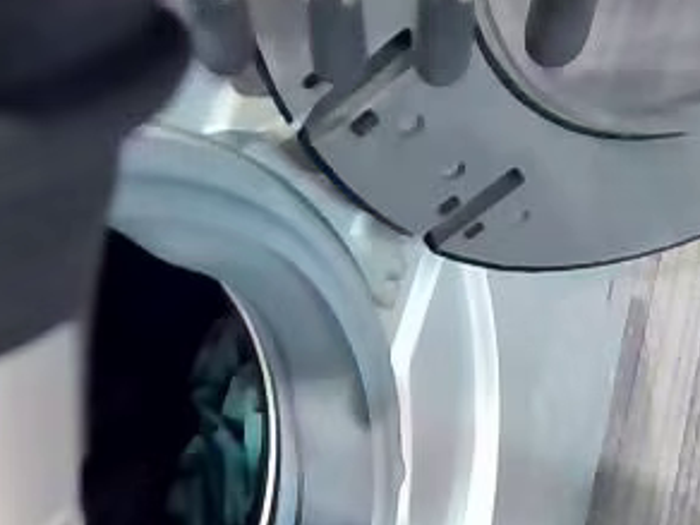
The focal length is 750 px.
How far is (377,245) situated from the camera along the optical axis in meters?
0.380

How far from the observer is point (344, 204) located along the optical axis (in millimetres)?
365

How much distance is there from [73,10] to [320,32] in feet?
0.384

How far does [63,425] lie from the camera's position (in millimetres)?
87

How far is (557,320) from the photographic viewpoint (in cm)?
53.2

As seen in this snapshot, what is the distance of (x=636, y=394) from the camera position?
0.612 m

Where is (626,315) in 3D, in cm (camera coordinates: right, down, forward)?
(24.4, 4.7, 64.0)

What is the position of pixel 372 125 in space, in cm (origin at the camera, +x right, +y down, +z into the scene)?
(0.9, -5.3, 28.6)

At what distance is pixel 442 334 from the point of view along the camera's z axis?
0.405 m

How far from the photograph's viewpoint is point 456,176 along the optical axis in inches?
12.17

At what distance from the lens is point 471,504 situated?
42.9 centimetres

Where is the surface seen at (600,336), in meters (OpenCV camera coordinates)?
(0.206, 0.061, 0.599)

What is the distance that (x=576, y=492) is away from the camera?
565mm
